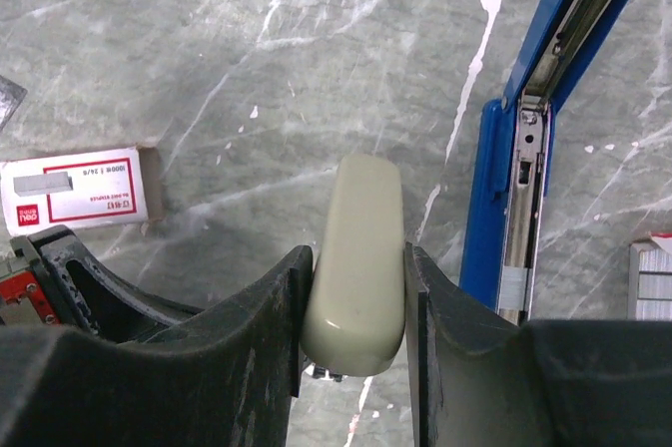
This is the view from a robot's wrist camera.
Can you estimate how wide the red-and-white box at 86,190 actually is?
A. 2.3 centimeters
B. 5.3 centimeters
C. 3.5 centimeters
C
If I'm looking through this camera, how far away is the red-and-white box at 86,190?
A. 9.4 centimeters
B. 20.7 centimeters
B
